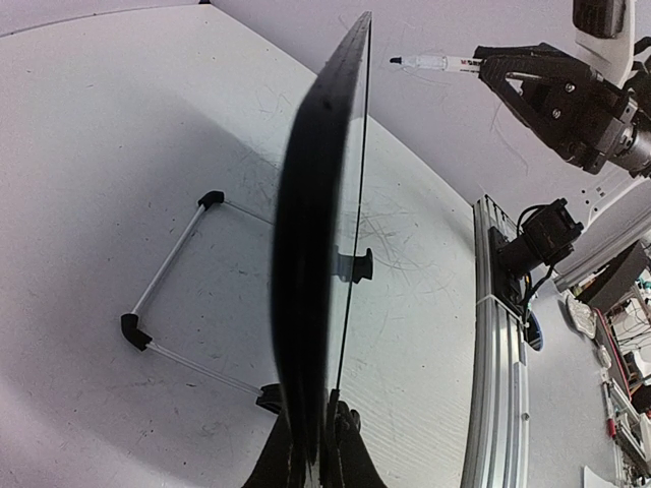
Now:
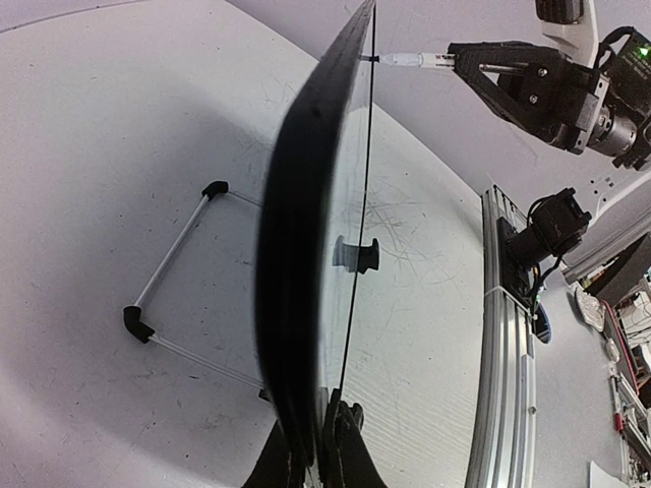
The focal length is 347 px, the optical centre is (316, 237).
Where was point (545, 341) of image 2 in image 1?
[537, 348]
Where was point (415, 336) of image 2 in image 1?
[408, 344]
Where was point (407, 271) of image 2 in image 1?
[400, 281]
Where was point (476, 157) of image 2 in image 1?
[468, 167]
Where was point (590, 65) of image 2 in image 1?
moved
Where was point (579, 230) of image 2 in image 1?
[571, 241]
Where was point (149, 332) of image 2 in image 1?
[146, 340]
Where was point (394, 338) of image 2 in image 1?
[387, 346]
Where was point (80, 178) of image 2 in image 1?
[77, 186]
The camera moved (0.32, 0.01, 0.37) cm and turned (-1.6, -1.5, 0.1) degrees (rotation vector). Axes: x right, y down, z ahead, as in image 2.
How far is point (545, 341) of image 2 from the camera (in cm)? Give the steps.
Match in image 1: (537, 348)
Lens distortion: too large to triangulate
Estimated depth ≈ 47.0 cm
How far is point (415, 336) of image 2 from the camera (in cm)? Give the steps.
Match in image 1: (408, 344)
Lens distortion: small
Without the rotation = (408, 344) rotated by (1.6, 1.5, -0.1) degrees = (417, 334)
Parallax in x = 417 - 415 = 2 px, too small to triangulate
Estimated depth ≈ 33.1 cm
